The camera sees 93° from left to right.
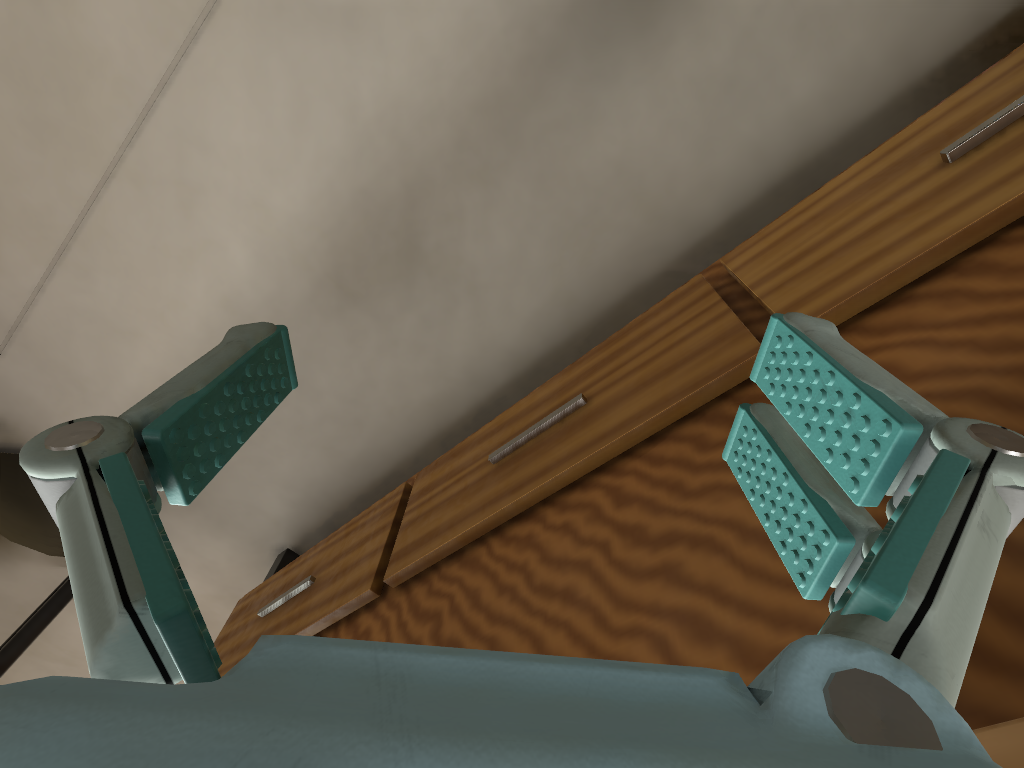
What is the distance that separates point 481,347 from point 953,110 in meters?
0.755

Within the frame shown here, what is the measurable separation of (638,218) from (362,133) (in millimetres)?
483

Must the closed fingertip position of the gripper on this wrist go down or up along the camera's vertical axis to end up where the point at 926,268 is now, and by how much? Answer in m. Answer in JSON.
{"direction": "up", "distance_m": 0.104}

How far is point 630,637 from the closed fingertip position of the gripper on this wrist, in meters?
0.375

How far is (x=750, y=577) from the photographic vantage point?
0.381m

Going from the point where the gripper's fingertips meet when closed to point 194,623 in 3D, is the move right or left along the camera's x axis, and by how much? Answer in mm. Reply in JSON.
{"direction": "left", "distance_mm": 41}

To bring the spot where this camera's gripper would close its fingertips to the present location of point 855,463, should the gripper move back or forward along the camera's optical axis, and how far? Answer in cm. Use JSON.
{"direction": "back", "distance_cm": 4.4}

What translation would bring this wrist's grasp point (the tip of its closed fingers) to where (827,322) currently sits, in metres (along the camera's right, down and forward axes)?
(0.071, -0.011, -0.018)

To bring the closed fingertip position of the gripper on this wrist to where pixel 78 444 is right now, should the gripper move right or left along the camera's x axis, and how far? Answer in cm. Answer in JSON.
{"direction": "left", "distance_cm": 7.2}

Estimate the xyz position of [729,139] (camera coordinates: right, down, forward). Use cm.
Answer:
(34.7, -39.0, 77.6)

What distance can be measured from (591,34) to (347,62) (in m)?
0.371

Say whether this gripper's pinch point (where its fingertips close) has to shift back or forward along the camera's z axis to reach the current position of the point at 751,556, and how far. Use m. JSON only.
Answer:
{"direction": "forward", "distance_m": 0.261}

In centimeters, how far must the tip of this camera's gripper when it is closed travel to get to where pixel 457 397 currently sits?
93.9

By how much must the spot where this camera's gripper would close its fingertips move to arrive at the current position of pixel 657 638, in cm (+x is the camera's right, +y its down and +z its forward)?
(11.8, 21.2, 26.9)

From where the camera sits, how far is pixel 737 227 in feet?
2.775

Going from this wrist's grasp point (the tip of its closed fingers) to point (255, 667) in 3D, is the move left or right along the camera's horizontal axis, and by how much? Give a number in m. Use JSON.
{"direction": "left", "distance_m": 0.023}

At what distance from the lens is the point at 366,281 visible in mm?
932

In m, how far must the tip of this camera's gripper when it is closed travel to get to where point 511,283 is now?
0.811

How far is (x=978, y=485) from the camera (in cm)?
6.5

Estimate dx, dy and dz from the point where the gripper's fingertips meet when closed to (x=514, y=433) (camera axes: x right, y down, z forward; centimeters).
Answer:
(0.2, 8.2, 64.0)
